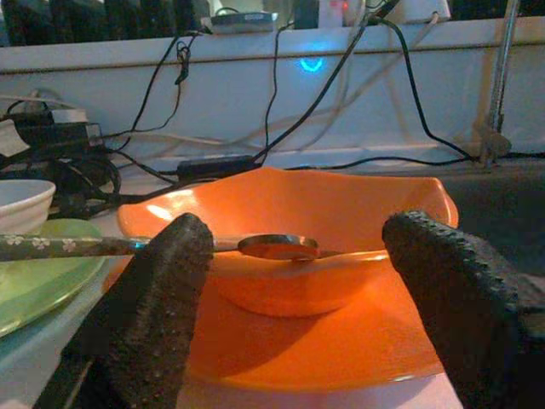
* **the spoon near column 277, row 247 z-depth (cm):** 12.8
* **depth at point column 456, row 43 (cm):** 53.0
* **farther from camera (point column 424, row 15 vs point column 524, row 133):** point column 524, row 133
